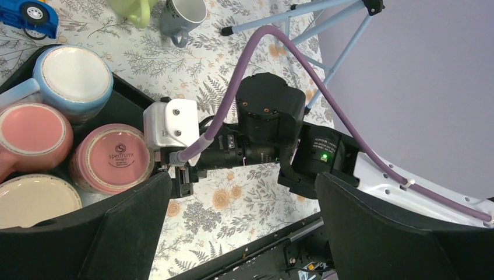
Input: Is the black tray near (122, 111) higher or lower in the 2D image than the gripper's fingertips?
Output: higher
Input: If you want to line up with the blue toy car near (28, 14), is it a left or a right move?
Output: left
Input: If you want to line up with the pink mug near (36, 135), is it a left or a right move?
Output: left
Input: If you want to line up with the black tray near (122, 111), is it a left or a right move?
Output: left
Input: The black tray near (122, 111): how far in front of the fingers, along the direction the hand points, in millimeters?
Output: 228 mm
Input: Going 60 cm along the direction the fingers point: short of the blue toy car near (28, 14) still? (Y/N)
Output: N
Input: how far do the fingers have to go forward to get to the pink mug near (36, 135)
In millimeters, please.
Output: 92 mm
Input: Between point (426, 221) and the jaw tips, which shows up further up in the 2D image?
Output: the jaw tips
